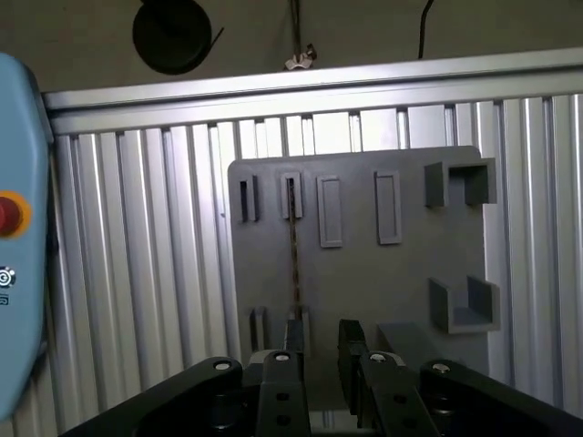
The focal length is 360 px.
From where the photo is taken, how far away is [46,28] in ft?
3.636

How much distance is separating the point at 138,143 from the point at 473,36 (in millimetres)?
1112

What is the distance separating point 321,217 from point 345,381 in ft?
0.549

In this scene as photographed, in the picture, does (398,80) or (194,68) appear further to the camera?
(194,68)

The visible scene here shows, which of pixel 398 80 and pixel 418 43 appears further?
pixel 418 43

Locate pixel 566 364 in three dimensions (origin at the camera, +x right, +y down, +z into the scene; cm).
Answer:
(23.3, 12.1, 30.3)

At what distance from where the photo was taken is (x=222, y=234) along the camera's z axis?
30.6cm

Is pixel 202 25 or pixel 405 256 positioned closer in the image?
pixel 405 256

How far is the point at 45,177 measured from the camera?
27.9 centimetres

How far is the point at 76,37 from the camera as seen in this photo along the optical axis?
43.47 inches

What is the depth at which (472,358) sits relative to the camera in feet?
0.986

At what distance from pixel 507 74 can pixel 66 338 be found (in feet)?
1.436

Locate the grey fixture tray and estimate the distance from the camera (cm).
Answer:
[383,283], 29.6 cm

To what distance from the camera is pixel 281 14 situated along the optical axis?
1074 mm

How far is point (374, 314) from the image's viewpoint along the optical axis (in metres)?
0.298

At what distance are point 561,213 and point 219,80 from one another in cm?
30.6

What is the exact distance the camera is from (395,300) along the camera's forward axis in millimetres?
297

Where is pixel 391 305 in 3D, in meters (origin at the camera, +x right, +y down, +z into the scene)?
(0.082, 0.069, 0.297)
